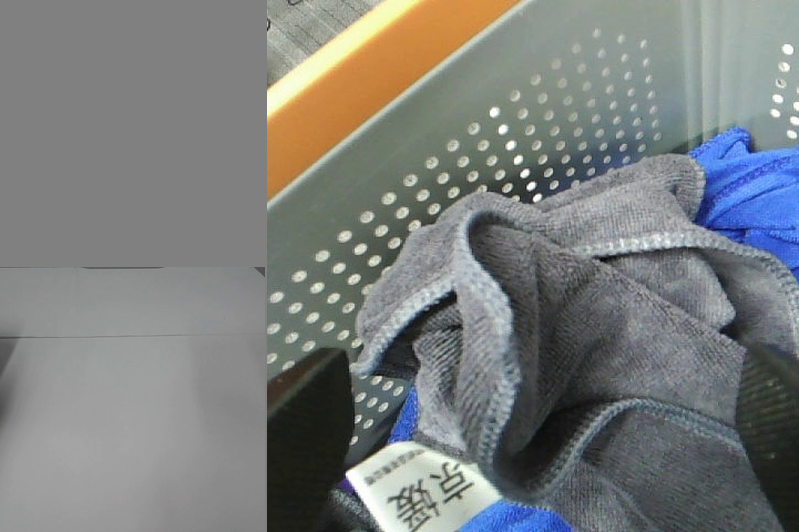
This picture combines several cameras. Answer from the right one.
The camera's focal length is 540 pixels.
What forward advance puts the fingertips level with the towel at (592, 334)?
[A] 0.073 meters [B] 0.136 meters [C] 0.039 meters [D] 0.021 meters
[C] 0.039 meters

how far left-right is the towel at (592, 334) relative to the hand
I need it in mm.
Right by 14 millimeters.

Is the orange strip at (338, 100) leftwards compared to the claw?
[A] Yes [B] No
[A] Yes

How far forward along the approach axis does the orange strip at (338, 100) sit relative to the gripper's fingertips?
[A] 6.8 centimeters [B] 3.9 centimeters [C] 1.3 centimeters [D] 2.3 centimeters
[A] 6.8 centimeters

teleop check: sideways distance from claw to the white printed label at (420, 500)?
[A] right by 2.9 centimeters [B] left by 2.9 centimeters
[B] left by 2.9 centimeters

